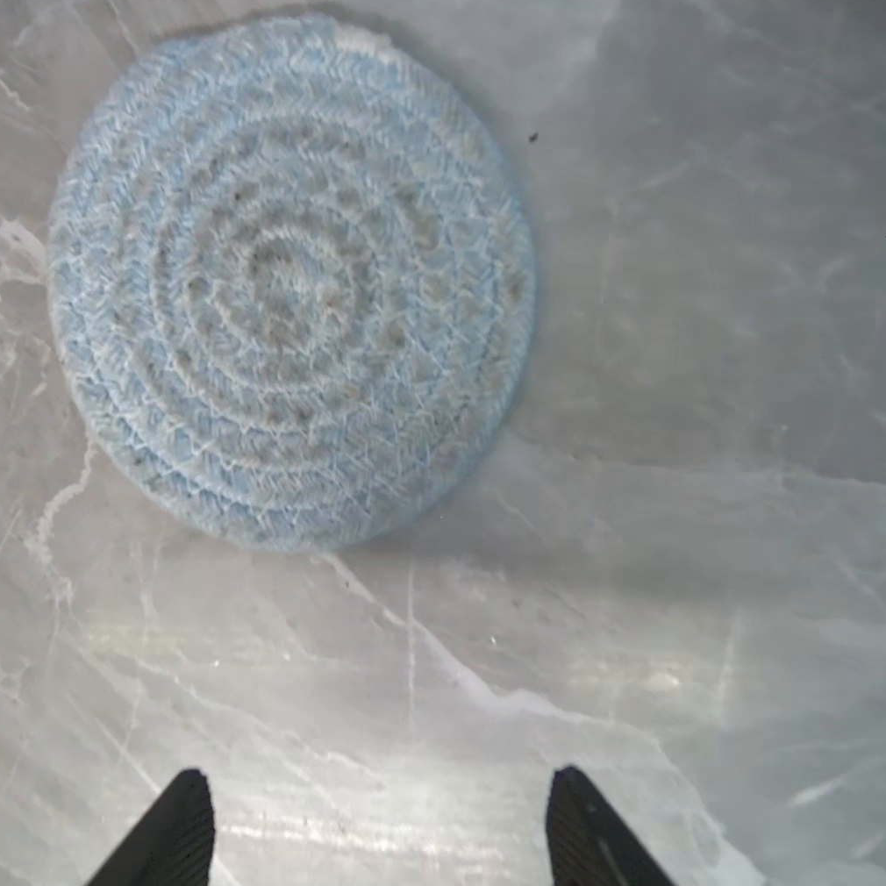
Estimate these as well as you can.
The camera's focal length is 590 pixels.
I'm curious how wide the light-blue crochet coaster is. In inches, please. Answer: Approx. 4.2 in.
